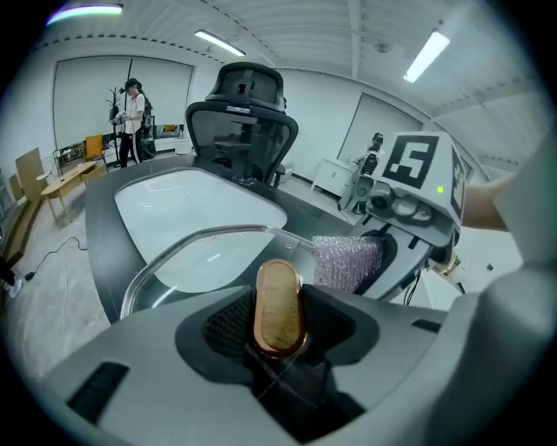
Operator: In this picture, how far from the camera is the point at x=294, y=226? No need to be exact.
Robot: 30 centimetres
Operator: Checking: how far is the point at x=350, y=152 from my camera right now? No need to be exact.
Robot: 268 centimetres
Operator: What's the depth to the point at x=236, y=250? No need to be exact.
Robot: 20 centimetres
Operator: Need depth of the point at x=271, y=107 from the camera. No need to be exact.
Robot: 43 centimetres
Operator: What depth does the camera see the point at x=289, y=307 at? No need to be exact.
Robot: 8 centimetres
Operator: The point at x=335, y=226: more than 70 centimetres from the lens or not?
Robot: No
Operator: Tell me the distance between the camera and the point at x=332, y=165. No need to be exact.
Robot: 251 centimetres
